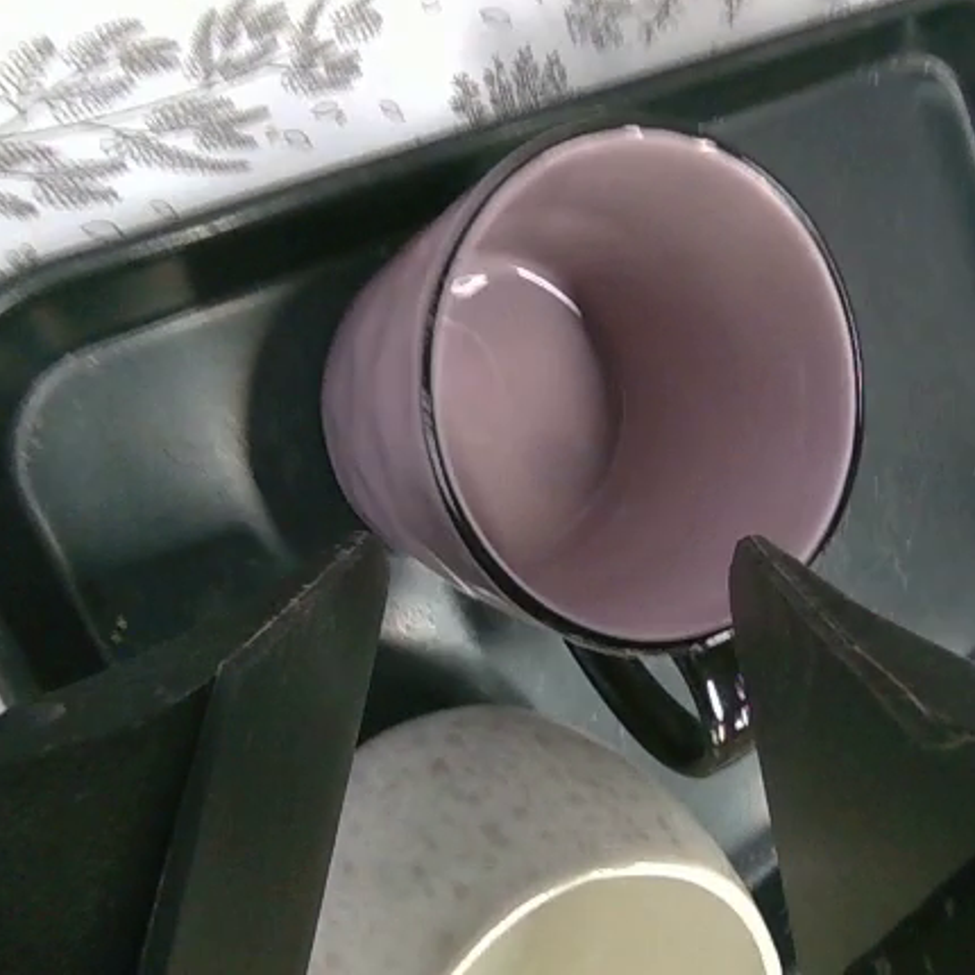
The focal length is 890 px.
The axial distance from the jaws to the black tray at (x=114, y=470) is 0.033 meters.
In the pointing direction, the distance still to close between the jaws and the mauve cup is 0.077 meters.
Laterally, the mauve cup lies away from the gripper tips by 0.008 meters right.
